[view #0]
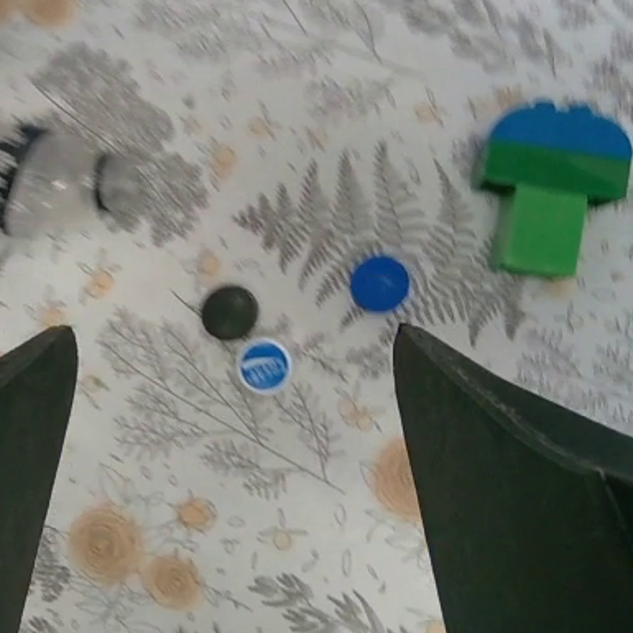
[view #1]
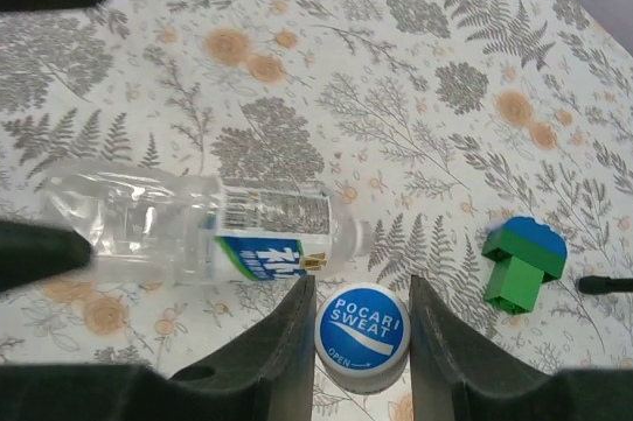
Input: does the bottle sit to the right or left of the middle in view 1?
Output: left
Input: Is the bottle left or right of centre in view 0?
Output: left
